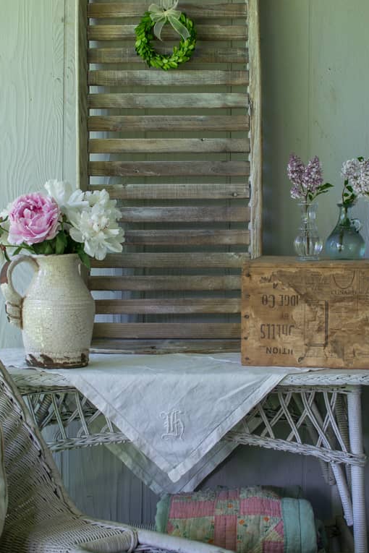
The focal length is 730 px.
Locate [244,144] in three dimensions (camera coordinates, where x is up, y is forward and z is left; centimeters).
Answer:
(34, 186, -16)

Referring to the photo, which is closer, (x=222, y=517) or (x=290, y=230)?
(x=222, y=517)

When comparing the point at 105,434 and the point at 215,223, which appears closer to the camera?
the point at 105,434

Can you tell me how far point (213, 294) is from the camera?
194 centimetres

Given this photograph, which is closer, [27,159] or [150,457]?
[150,457]

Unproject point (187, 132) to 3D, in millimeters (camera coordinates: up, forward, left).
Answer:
(381, 1911, -7)

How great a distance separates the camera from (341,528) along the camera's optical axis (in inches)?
70.9

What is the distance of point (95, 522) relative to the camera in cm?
128

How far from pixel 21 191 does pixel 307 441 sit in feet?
3.36

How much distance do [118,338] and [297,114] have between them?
2.49 ft

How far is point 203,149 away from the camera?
1.86 metres

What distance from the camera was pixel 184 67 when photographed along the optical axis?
1.89 meters

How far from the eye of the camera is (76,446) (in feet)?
5.21

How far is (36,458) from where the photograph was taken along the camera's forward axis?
1.37 meters

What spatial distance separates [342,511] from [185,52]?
1.27 meters

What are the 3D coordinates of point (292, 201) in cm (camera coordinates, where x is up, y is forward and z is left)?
(20, 194, -29)

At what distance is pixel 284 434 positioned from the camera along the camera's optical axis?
1.99 m

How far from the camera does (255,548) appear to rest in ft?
5.29

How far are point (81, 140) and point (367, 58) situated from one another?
0.79 meters

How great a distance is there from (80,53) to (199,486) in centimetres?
118

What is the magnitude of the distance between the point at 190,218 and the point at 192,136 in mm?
222
